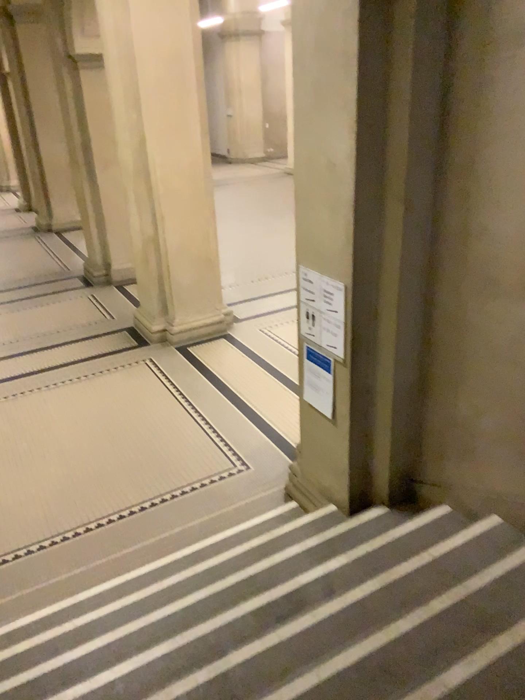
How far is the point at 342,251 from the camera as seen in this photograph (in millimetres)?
2932

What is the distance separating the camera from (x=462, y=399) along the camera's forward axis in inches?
114

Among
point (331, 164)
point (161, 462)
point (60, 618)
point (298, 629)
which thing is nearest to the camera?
point (298, 629)

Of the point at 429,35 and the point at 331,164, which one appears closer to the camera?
the point at 429,35

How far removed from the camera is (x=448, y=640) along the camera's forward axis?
206 cm

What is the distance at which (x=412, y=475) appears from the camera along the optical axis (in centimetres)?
337

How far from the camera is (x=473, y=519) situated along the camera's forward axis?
297cm

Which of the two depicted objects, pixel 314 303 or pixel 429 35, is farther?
pixel 314 303

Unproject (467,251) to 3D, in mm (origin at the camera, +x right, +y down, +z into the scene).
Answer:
(941, -414, 2633)

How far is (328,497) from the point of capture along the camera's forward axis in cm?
370

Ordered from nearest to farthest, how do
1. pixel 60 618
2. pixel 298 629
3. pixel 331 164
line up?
pixel 298 629 < pixel 331 164 < pixel 60 618

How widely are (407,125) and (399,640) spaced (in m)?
2.09

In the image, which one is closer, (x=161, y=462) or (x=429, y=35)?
(x=429, y=35)

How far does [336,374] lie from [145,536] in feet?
6.01

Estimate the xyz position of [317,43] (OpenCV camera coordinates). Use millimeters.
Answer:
(261, -1393, 2691)

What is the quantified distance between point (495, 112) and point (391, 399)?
4.91 ft

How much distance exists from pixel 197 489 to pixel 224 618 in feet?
6.00

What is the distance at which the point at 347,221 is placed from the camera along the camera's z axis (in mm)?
2832

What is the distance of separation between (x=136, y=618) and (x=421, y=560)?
139 centimetres

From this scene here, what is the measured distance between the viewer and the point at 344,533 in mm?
3279

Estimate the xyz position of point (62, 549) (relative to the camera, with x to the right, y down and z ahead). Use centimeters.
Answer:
(-134, 140, 389)

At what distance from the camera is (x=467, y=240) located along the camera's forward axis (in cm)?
262

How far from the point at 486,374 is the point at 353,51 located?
1576mm
